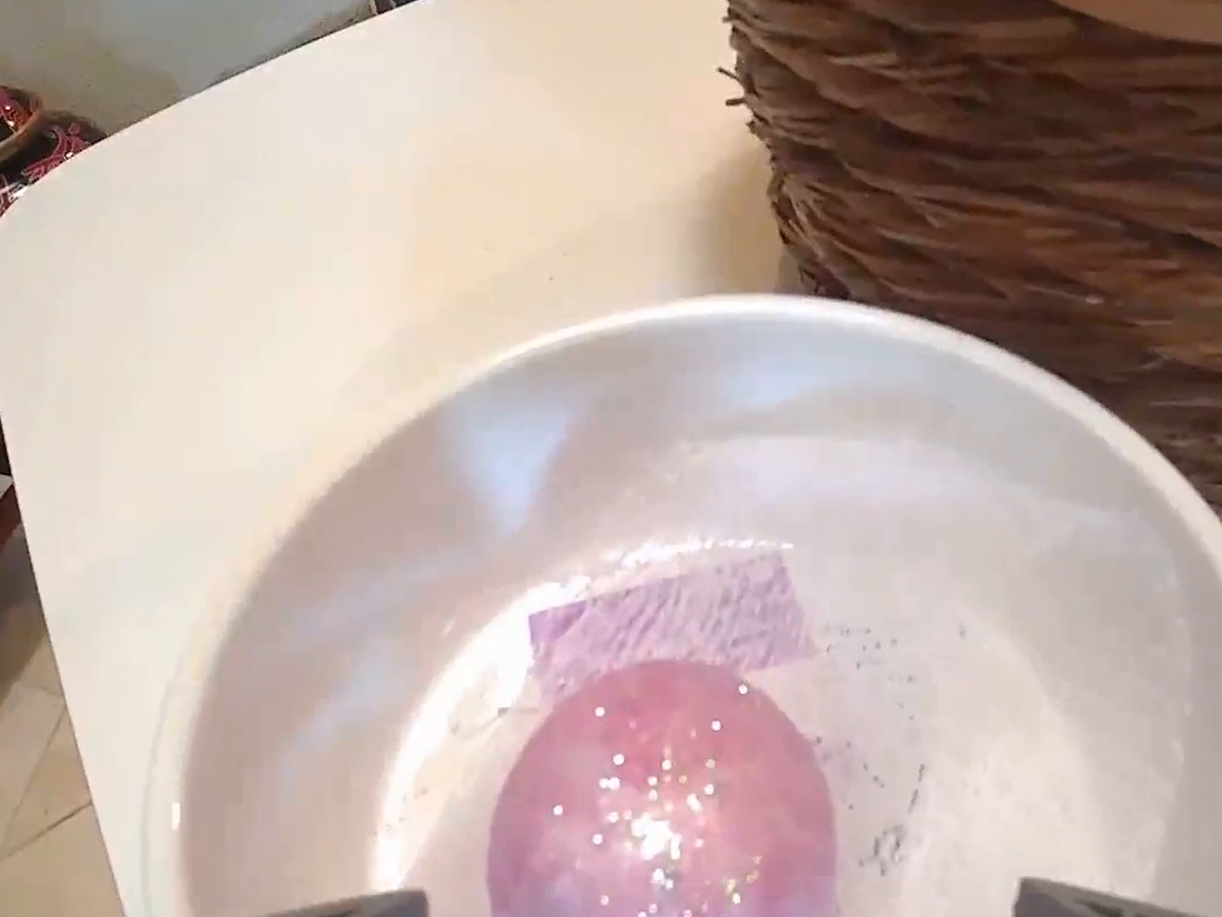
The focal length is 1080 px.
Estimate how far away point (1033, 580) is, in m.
0.161
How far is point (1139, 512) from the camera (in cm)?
14.3
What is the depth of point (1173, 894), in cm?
13.2
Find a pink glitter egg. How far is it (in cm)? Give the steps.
Position in the image: (658, 843)
Edges: (487, 855), (836, 855)
Apparent span = 836 - 487 = 349 px
Actual span ~ 3.9 cm
Distance = focal length * actual span / apparent span = 1080 * 3.9 / 349 = 12.1 cm
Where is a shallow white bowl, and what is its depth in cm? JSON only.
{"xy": [1042, 682], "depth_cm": 16.3}
